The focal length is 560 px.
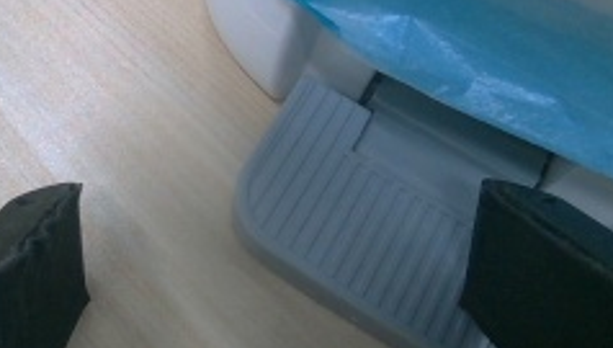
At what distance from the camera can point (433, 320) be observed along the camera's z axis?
102 mm

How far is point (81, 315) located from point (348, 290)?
0.167ft

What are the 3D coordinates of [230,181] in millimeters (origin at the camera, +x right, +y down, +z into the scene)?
(-17, 2, 122)

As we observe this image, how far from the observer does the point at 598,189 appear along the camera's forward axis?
0.311 feet

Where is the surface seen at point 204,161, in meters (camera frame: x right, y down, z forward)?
(-0.023, -0.003, 0.123)

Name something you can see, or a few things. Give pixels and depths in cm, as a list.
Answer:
- grey pedal (369, 235): 11.4 cm

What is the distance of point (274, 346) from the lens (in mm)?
108

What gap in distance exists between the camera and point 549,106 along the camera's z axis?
0.094 metres

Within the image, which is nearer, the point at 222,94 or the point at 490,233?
the point at 490,233

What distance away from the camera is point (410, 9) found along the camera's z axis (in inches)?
3.64

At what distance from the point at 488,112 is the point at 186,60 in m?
0.073

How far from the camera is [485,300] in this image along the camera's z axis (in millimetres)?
91

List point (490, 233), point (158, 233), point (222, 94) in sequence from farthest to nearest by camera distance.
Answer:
point (222, 94) > point (158, 233) > point (490, 233)

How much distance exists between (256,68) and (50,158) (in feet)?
0.164

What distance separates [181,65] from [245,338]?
6.6 cm

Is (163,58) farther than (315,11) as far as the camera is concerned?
Yes

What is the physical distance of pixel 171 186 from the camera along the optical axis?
0.118 m

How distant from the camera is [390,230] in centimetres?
11.0
